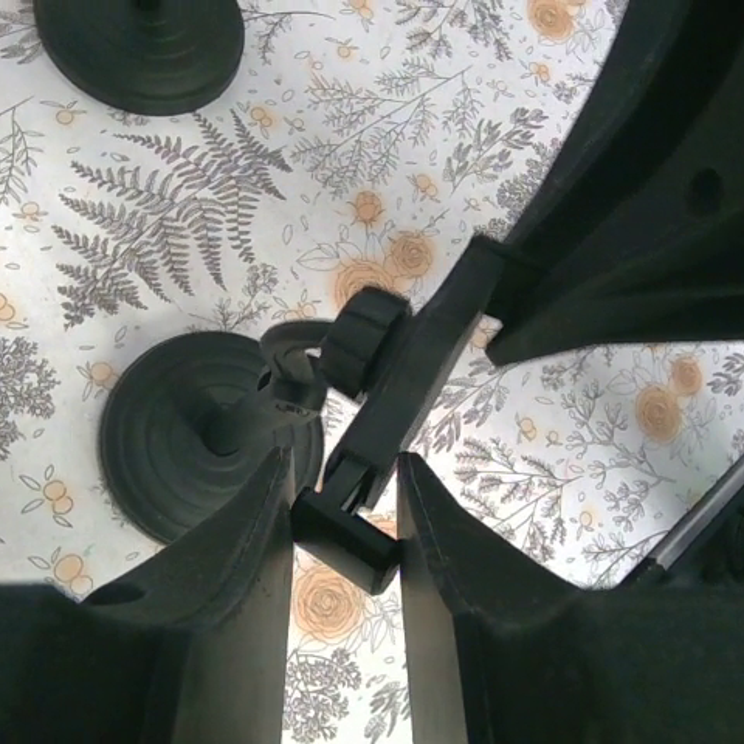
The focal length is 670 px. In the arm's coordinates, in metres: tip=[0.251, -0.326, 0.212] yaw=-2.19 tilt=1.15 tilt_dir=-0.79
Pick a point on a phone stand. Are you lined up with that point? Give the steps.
Phone stand: pixel (182, 439)
Spot straight below the gripper: (350, 462)
Offset right in the picture ≈ -0.016 m
Offset up in the picture ≈ 0.033 m
Picture right, in the arm's axes = (cos(yaw), sin(yaw)) = (cos(-2.19), sin(-2.19)) = (-0.580, -0.814)
Picture up, in the arm's axes = (-sin(yaw), cos(yaw)) = (0.814, -0.580)
Move = offset right × picture right + offset up × picture up = -0.016 × (-0.580, -0.814) + 0.033 × (0.814, -0.580) = (0.036, -0.006) m
Target = tip + move = (0.251, -0.326) + (0.036, -0.006) = (0.287, -0.332) m
Length of the move = √(0.036² + (-0.006)²) = 0.036 m
Lined up (within 0.02 m)? 0.036 ≥ 0.02, so no
